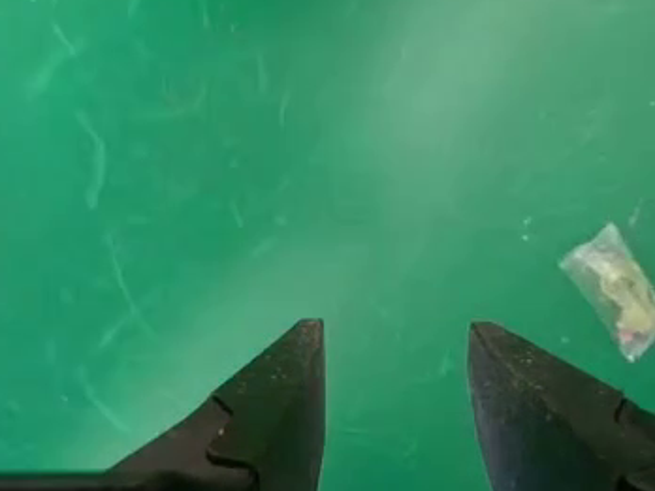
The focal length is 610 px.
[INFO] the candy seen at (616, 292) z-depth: 0.345 m.
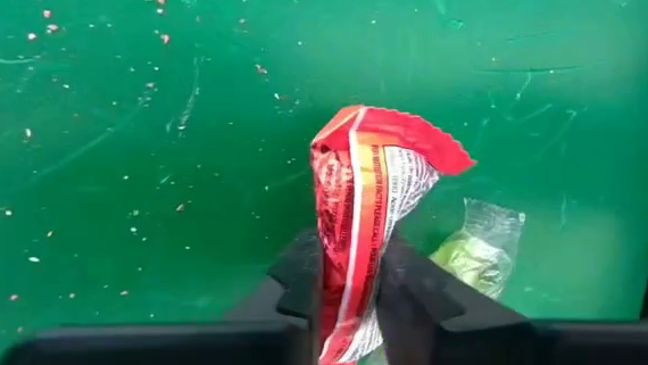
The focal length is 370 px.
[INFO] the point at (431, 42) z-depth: 0.104 m.
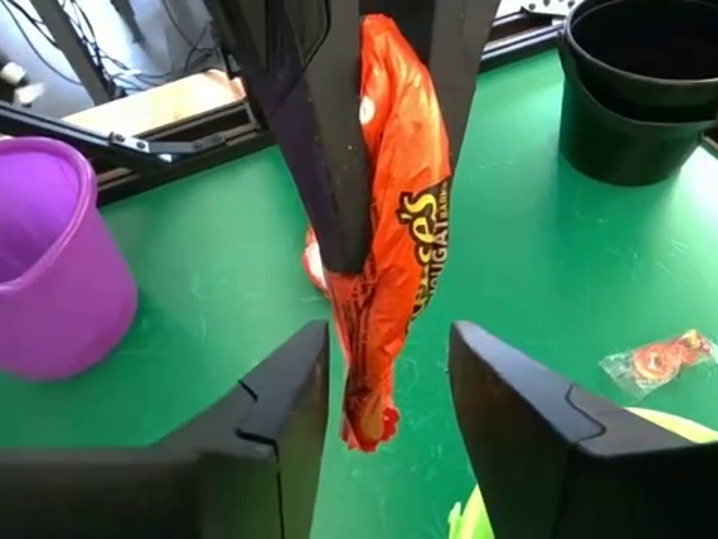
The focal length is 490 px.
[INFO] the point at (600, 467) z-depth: 0.053 m.
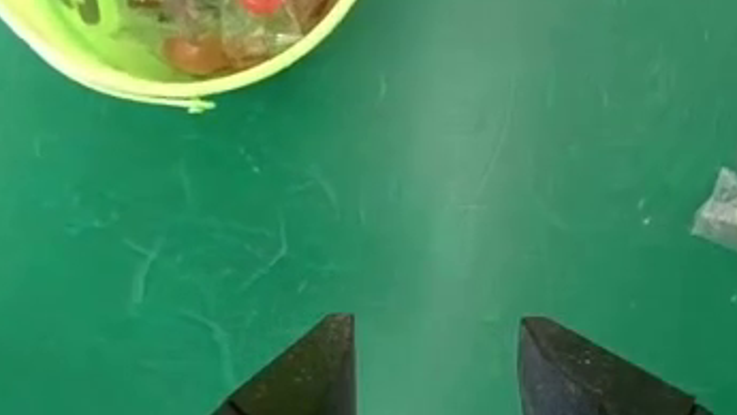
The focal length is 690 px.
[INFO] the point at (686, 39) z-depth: 0.361 m.
